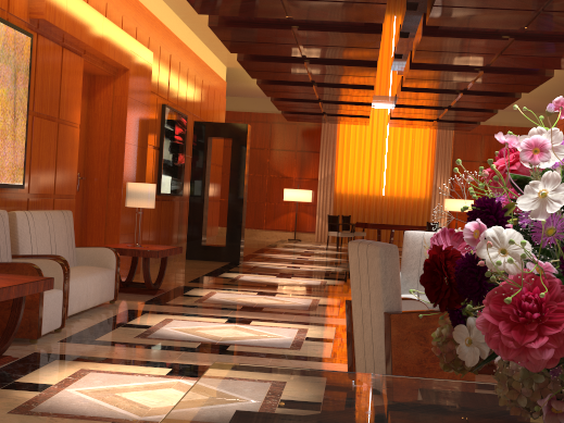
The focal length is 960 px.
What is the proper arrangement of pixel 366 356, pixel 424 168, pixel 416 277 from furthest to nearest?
pixel 424 168
pixel 416 277
pixel 366 356

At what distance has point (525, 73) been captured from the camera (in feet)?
47.7

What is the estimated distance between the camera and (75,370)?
619 cm

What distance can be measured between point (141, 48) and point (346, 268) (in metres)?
6.51

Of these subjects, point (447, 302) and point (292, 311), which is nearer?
point (447, 302)

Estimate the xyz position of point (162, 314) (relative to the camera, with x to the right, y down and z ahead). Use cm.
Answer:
(-116, 100, 929)

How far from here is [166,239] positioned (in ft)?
53.7

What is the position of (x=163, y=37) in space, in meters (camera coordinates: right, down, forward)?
(-1.87, -2.74, 15.20)

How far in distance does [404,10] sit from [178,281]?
541 centimetres

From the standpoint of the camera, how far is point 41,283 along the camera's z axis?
654 centimetres

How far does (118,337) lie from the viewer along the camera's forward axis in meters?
7.68

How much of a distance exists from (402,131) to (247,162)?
1183 cm

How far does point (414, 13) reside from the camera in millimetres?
14845

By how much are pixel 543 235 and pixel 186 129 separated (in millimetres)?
16023

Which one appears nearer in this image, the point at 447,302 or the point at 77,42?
the point at 447,302

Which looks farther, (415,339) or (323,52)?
(323,52)

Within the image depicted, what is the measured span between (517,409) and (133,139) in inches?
458

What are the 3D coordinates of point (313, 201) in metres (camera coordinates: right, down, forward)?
(0.94, -0.29, 28.72)

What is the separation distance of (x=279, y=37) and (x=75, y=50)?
297cm

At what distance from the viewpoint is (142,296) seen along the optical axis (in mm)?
10815

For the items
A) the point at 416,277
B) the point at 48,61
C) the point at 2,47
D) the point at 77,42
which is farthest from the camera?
the point at 77,42

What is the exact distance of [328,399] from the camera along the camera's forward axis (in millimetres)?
2125

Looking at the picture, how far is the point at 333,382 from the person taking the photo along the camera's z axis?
2335 mm
